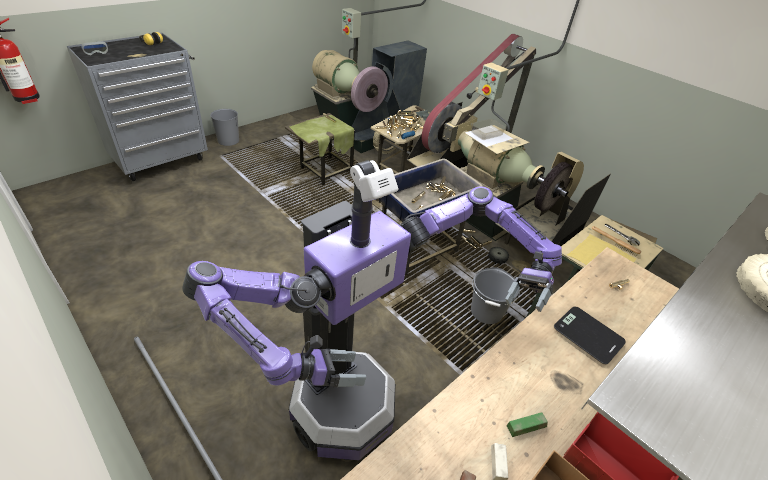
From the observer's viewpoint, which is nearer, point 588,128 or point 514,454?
point 514,454

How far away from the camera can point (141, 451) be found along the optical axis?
6.825 ft

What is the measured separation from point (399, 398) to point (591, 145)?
102.66 inches

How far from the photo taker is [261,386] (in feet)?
7.794

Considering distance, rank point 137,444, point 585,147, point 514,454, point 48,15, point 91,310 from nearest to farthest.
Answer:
point 514,454
point 137,444
point 91,310
point 48,15
point 585,147

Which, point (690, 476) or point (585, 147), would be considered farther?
point (585, 147)

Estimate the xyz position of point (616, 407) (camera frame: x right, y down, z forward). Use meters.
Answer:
(0.375, 0.270, 0.716)

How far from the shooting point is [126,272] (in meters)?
2.900

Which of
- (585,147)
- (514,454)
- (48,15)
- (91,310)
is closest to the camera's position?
(514,454)

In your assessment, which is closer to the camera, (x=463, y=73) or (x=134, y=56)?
(x=134, y=56)

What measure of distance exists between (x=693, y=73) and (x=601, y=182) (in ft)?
3.072

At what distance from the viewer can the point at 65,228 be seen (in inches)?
124.54

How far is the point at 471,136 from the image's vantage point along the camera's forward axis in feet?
9.773

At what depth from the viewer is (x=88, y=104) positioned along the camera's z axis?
136.22 inches

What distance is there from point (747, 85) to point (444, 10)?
8.211 ft

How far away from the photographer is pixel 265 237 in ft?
10.707

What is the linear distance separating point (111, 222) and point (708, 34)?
422.6cm

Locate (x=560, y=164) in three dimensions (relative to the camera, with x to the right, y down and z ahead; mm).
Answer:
(1105, -473, 2778)

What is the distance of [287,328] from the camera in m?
2.671

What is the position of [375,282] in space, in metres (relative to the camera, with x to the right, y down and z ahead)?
(-0.029, 0.146, 1.519)

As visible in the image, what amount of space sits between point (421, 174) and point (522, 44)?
4.585 ft

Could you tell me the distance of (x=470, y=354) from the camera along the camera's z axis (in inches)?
113.29

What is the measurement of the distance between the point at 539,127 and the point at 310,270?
3.177 metres
